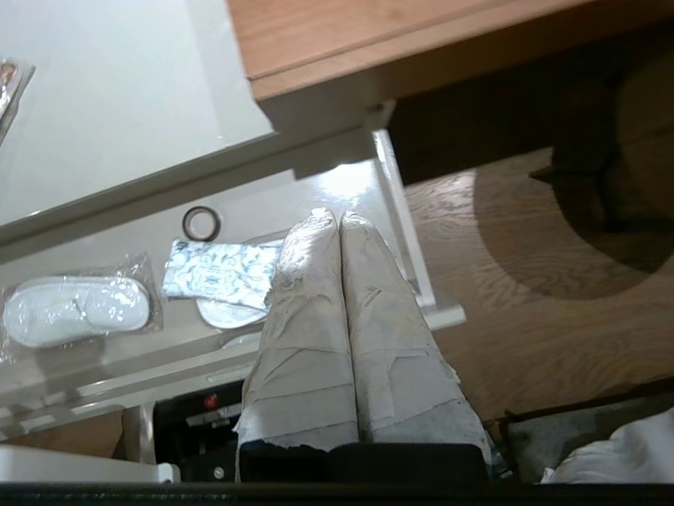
The distance between the lens and the point at (54, 288) is 75.2 cm.
The z-distance from the camera to the point at (297, 206) is 76.9 cm.
From the viewpoint, the point at (236, 119) is farther than the point at (418, 53) by approximately 15.2 cm.
Ranking the point at (569, 170) and the point at (115, 202) by depth, the farther comes out as the point at (569, 170).
The point at (641, 284) sits 119.9 cm from the camera.
